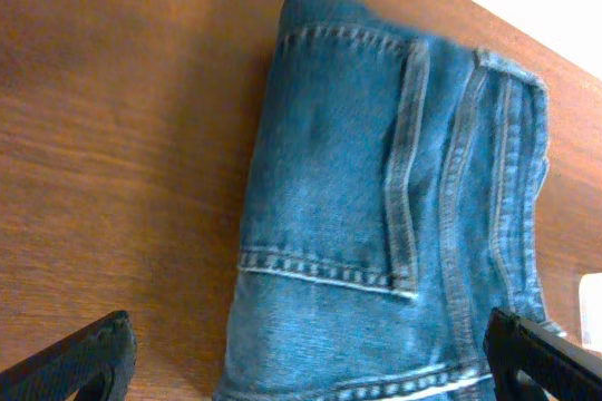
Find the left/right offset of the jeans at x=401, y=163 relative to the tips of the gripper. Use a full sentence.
The lateral shift required before the jaws line up with the jeans at x=401, y=163 is 52 millimeters to the right.
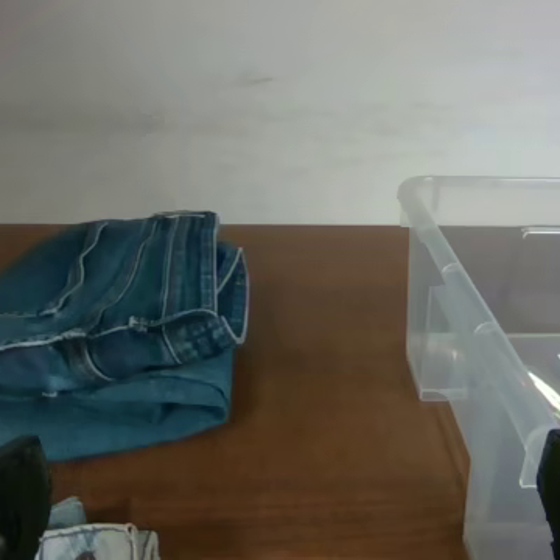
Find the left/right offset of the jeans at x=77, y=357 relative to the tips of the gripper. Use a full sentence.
The lateral shift required before the jaws line up with the jeans at x=77, y=357 is 132 millimeters to the left.
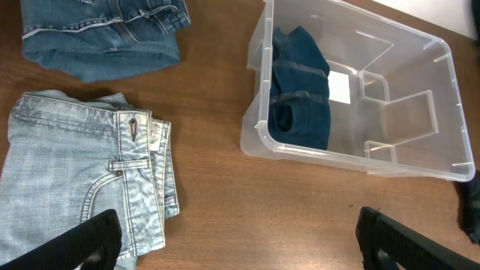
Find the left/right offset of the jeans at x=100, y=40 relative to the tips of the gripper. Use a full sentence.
The lateral shift required before the jaws line up with the jeans at x=100, y=40 is 195 millimeters to the left.
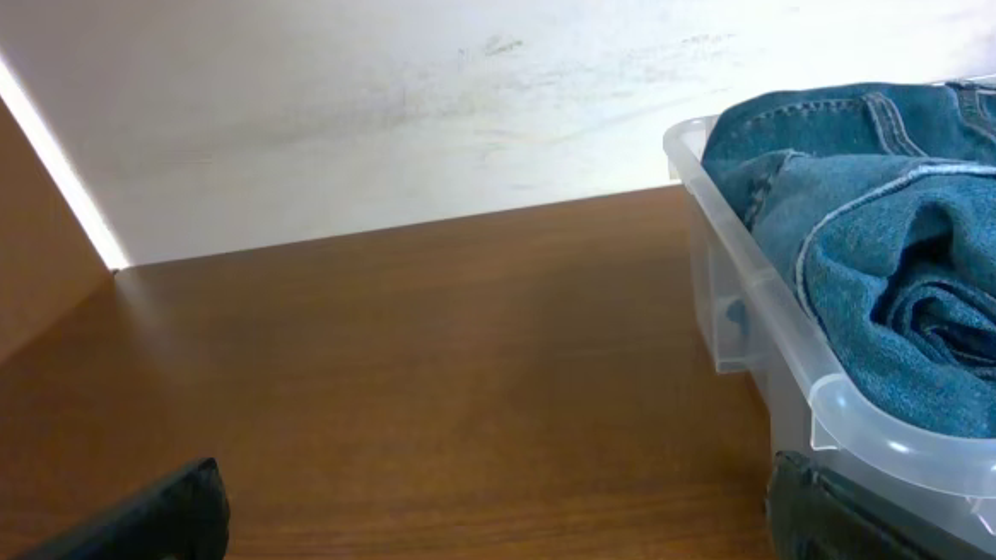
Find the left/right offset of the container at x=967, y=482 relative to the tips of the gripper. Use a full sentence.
The lateral shift required before the jaws line up with the container at x=967, y=482 is 106 millimeters to the right.
